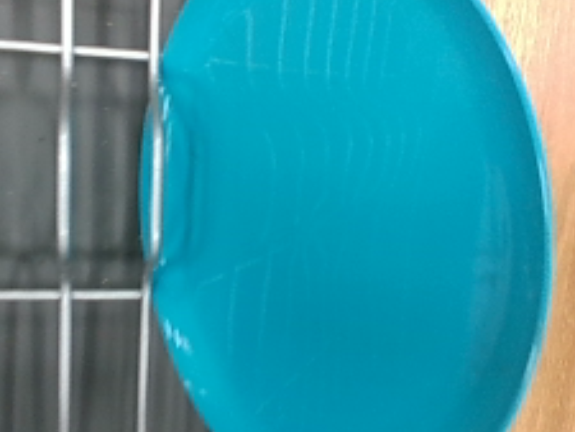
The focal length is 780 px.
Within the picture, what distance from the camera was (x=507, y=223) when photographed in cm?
18.5

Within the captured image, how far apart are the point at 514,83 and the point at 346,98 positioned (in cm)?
6.2

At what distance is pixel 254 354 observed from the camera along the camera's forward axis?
269 millimetres

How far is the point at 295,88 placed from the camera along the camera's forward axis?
0.241m

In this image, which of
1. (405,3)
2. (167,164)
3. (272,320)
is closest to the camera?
(405,3)

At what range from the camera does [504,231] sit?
18.6 centimetres

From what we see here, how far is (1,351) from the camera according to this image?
1.003 feet

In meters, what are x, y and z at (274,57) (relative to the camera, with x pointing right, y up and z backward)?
(-0.004, 0.049, -0.244)

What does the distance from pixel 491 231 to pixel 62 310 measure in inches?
6.68

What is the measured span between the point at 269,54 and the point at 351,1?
0.038m

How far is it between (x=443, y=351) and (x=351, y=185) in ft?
0.178

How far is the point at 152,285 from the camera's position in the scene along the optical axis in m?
0.295

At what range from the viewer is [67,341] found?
0.293 m

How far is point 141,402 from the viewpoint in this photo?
30.5cm

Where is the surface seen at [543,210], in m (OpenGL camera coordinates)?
(0.055, 0.001, -0.172)

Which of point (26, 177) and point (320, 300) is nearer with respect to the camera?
point (320, 300)

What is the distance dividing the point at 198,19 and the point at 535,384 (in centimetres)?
26.3

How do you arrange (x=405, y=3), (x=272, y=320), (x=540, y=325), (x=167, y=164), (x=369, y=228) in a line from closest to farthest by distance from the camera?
(x=540, y=325), (x=405, y=3), (x=369, y=228), (x=272, y=320), (x=167, y=164)

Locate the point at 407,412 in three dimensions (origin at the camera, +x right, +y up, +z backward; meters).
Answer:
(0.033, -0.054, -0.217)

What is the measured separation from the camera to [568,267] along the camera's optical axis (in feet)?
1.305

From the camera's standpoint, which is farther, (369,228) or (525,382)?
(369,228)

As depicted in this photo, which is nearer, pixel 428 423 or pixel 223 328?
pixel 428 423

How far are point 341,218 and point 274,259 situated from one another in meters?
0.035
